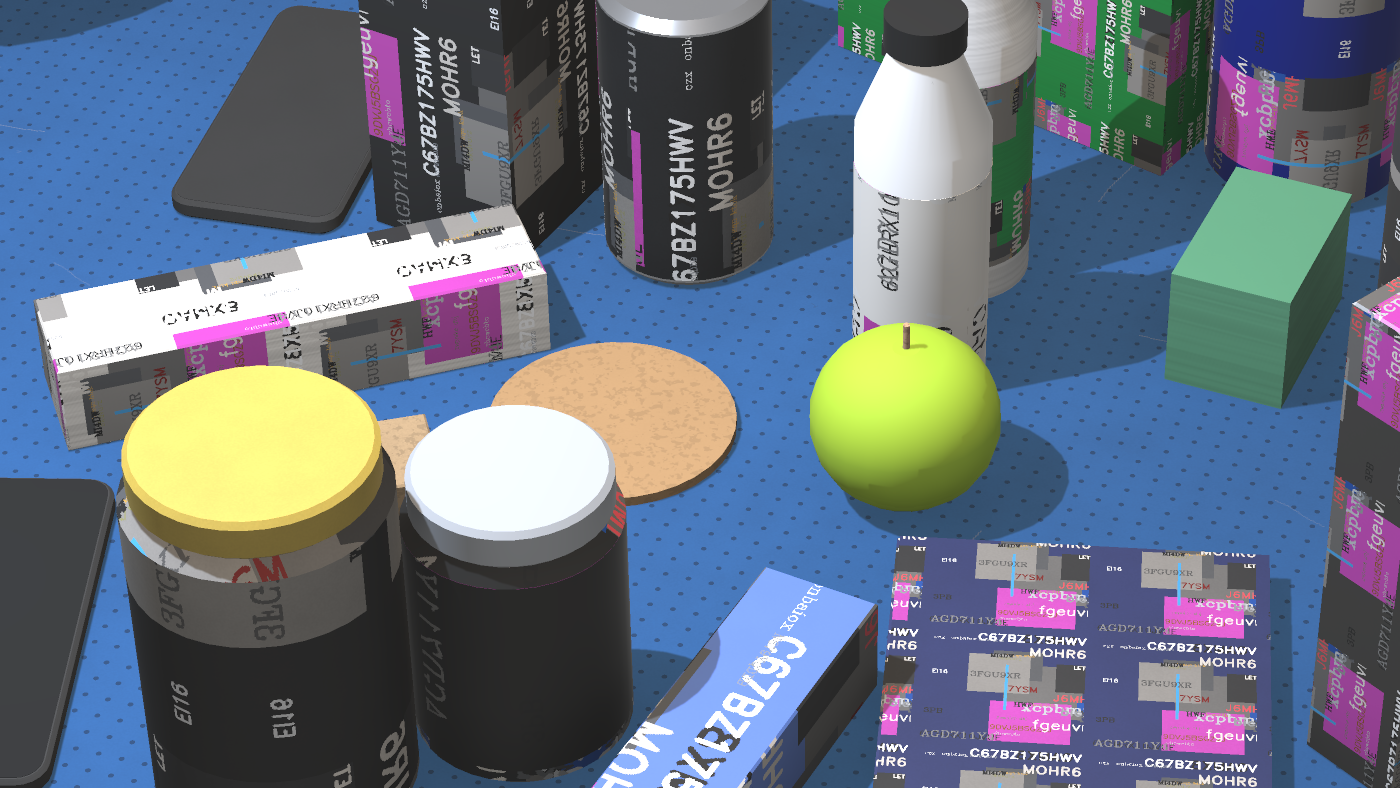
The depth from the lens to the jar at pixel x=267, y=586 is 1.2 m.
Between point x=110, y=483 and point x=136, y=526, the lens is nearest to point x=136, y=526.
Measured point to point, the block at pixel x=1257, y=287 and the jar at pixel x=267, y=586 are 0.4 m apart.
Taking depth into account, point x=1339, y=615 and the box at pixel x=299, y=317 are 0.4 m apart.
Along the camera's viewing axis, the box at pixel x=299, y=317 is 1.5 m out.
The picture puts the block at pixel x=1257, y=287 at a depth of 1.5 m.
